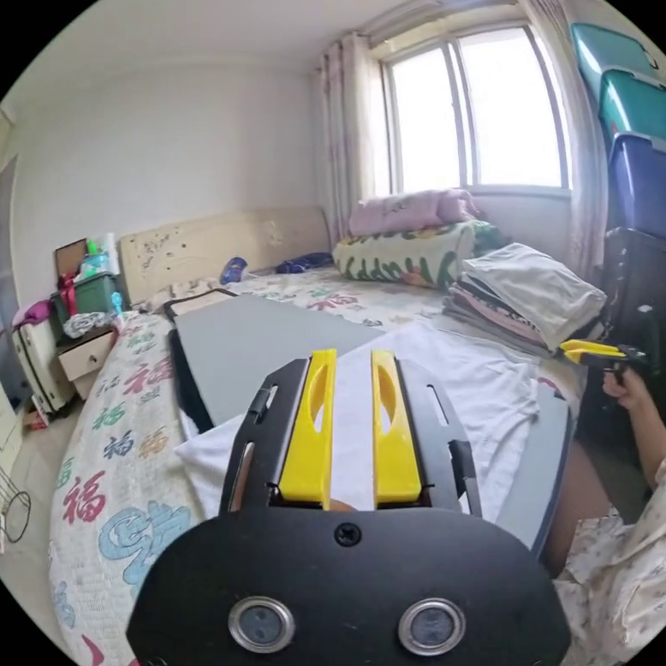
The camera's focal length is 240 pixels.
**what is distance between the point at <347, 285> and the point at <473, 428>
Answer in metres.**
1.416 metres

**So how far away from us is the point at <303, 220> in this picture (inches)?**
120.9 inches

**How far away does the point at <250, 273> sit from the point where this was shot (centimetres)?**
266.4 centimetres

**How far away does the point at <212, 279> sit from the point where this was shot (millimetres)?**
2283 millimetres

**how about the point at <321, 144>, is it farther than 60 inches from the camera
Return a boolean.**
true

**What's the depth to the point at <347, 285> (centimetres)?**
165.4 centimetres

